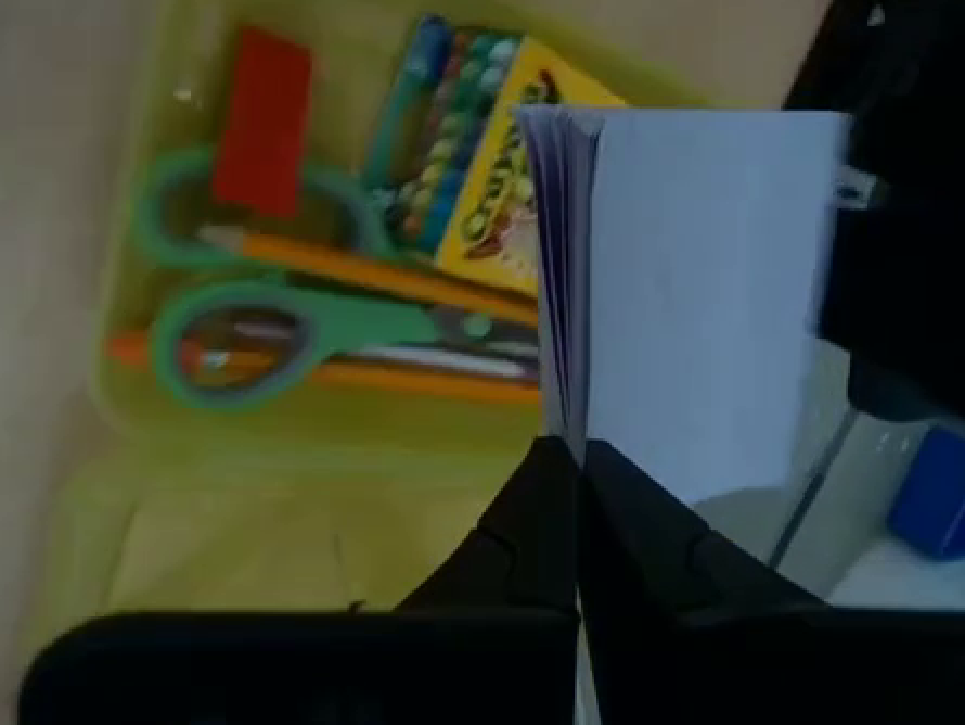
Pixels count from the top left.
Keeping the red eraser where it is, which way must the yellow-green crayon box at [491, 242] be moved to reach it, right or left?
Answer: left
To head to the yellow-green crayon box at [491, 242], should the red eraser move down or up in the image?
Answer: down
Based on the image, is the red eraser more than 3.9 cm across? Return a boolean.
Answer: false
